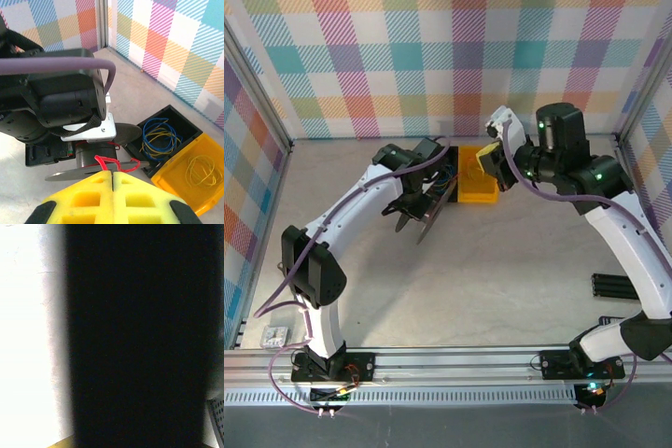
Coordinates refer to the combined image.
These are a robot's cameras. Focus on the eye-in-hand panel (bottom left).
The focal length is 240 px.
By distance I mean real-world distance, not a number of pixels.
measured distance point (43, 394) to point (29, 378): 2.9 cm
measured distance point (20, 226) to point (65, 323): 12.1 cm
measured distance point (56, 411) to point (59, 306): 14.4 cm
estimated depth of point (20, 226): 27.6 cm
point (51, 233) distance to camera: 26.7 cm
